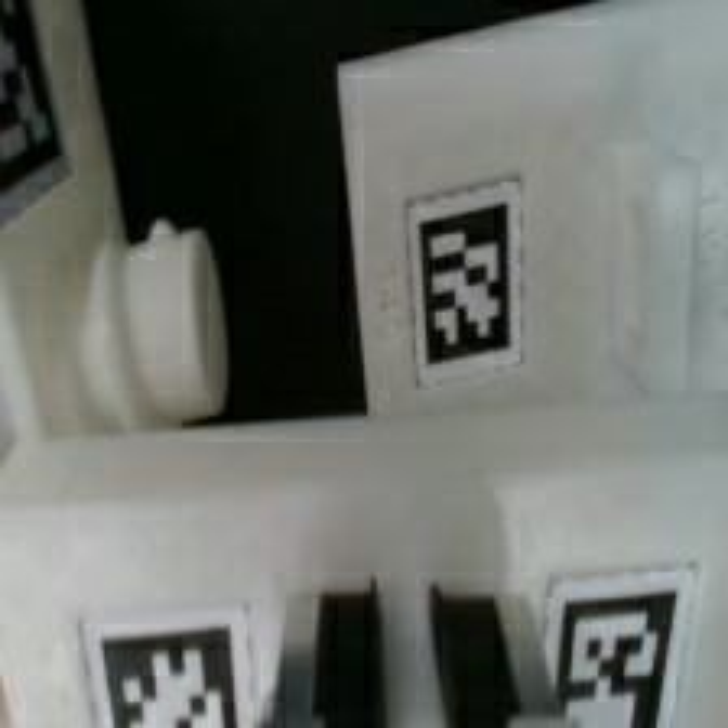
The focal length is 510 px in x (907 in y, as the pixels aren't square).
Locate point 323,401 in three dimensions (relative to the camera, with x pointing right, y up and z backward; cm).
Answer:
(-1.2, -0.7, -13.7)

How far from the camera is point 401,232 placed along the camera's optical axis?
0.379 feet

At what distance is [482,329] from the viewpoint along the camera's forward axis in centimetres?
12.1

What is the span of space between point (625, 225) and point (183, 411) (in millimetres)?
94

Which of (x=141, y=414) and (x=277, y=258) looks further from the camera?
(x=277, y=258)

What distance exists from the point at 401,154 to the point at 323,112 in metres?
0.021

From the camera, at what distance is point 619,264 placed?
11.6 cm

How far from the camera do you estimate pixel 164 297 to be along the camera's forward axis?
0.090 meters

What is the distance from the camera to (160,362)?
0.090 metres

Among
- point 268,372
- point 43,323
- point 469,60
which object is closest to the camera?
point 43,323

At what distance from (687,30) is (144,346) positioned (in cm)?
11.5

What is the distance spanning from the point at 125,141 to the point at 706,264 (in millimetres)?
137

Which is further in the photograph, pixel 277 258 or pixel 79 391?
pixel 277 258

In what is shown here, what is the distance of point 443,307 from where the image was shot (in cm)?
12.0

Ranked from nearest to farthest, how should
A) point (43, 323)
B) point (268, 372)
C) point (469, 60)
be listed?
point (43, 323), point (469, 60), point (268, 372)

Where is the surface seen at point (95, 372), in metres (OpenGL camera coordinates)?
(-0.047, -0.001, -0.089)

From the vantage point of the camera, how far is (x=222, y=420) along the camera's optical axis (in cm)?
13.7

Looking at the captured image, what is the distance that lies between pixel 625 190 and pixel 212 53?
0.093 m

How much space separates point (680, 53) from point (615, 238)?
0.025m

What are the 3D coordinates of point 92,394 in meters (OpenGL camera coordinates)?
(-0.048, -0.004, -0.090)

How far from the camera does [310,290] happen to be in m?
0.130

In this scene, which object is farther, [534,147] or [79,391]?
[534,147]

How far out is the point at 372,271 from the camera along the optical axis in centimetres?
11.7
